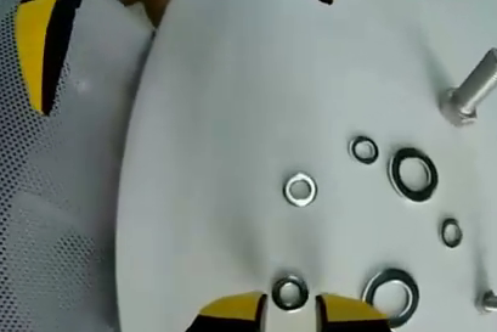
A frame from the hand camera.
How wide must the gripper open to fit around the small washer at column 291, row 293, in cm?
approx. 1.9 cm
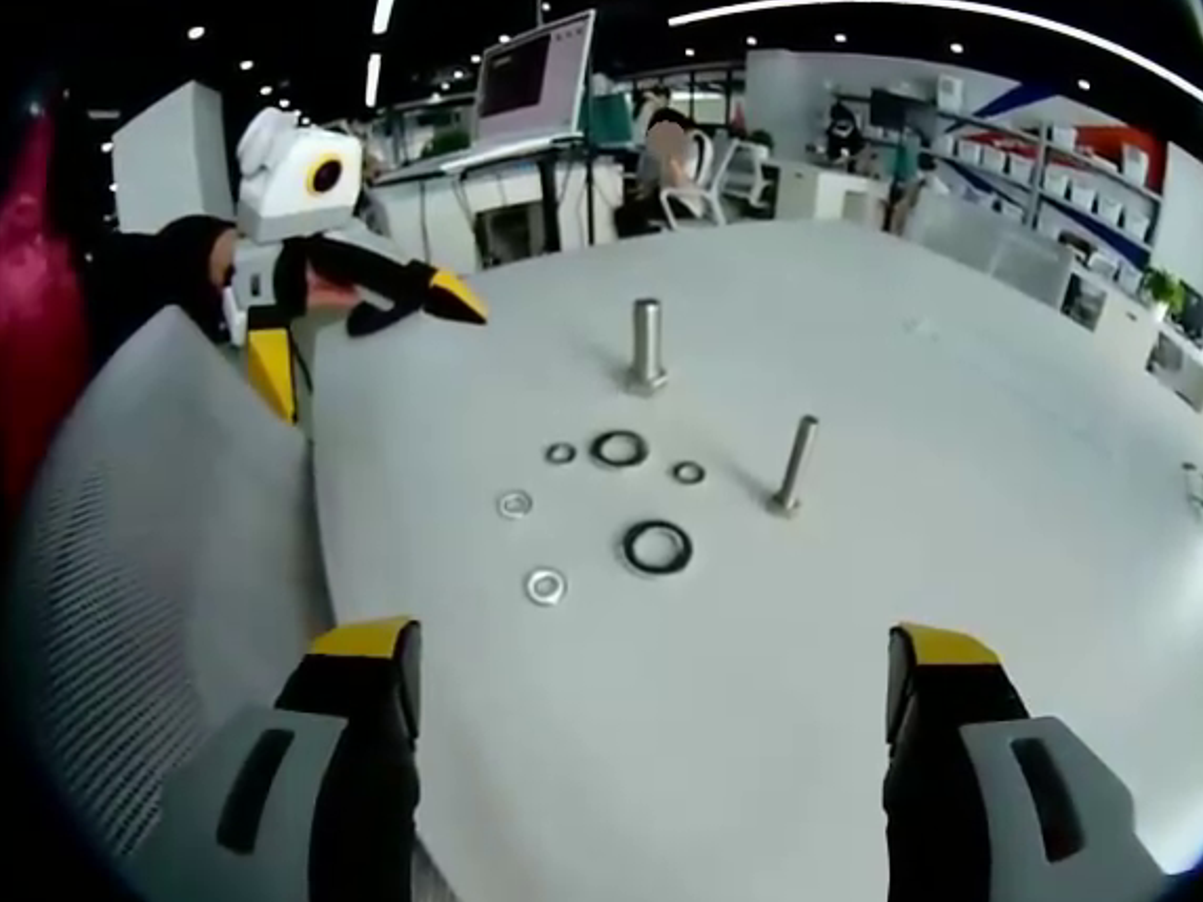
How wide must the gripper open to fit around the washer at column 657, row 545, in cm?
approx. 3.3 cm
